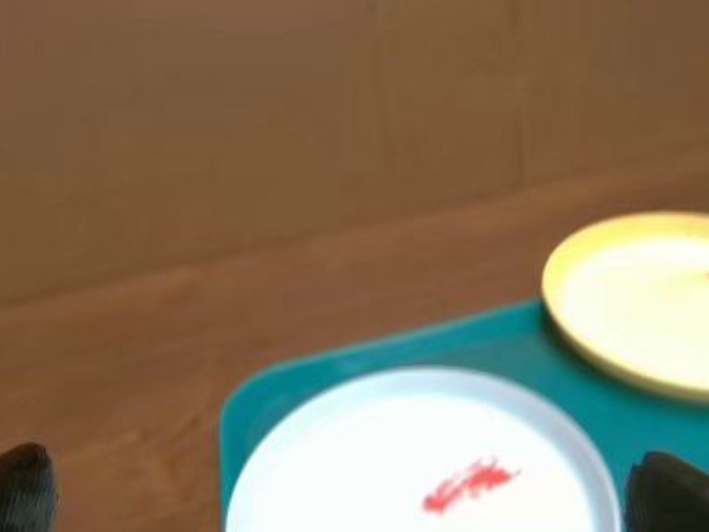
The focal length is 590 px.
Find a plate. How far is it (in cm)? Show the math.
Pixel: (423, 485)
Edges: (239, 480), (611, 480)
Size in the image = 611 - 239 = 372 px
True size ≈ 18.7 cm
Depth = focal length · true size / size in the image = 590 · 18.7 / 372 = 29.7 cm
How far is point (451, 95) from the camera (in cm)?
60.9
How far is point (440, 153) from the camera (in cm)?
63.3
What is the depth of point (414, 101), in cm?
60.5
